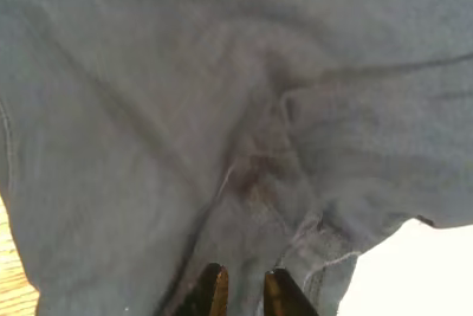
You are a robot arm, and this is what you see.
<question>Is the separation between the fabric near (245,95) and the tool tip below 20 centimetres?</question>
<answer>Yes.</answer>
